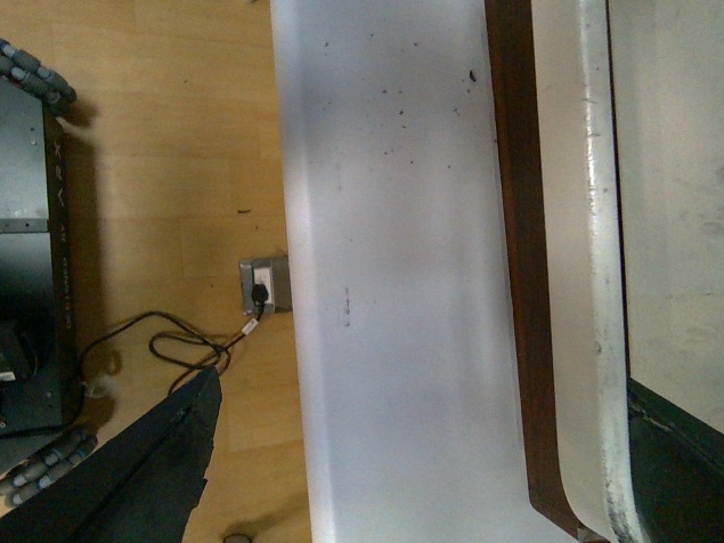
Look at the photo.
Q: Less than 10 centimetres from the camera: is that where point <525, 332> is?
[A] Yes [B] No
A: B
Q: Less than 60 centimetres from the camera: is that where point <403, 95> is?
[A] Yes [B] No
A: A
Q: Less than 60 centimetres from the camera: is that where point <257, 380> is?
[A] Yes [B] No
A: B
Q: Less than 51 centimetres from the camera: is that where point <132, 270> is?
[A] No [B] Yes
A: A
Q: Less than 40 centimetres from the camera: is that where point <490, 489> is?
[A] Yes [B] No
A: A
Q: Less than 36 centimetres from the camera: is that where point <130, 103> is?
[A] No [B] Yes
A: A
